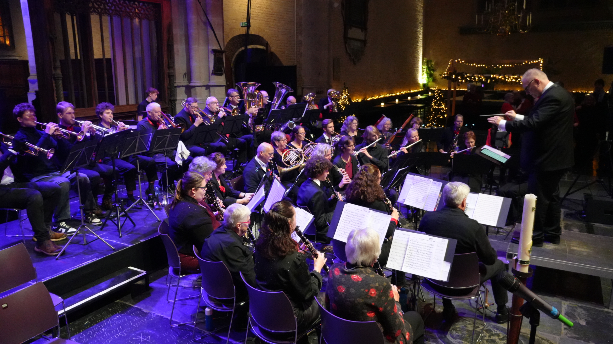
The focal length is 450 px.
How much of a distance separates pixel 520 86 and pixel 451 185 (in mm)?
17351

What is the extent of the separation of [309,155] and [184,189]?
9.91 ft

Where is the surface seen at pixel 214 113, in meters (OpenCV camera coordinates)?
(-1.65, -1.05, 8.00)

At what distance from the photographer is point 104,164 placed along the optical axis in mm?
6246

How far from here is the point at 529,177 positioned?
4547 millimetres

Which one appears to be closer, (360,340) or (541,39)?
(360,340)

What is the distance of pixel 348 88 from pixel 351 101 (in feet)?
5.61

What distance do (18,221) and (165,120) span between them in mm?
2481

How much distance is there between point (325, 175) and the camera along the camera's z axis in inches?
207

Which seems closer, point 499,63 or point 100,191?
point 100,191

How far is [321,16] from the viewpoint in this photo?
43.3ft

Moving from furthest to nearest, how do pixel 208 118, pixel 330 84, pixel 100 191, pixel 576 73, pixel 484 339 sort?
pixel 576 73 > pixel 330 84 > pixel 208 118 > pixel 100 191 > pixel 484 339

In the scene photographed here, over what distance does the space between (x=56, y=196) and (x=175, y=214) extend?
1.81 m

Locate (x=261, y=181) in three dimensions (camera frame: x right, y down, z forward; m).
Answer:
(-0.59, 0.13, 5.87)

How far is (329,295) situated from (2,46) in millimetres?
11403

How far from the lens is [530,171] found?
4.50 metres

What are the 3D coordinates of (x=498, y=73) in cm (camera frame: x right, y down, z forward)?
(828, -422, 1920)

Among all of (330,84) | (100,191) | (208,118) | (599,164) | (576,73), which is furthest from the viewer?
(576,73)

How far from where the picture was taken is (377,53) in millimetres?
17734

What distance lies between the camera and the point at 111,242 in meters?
5.12

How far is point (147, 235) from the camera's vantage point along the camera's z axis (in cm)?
537

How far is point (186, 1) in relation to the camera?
9.92 m
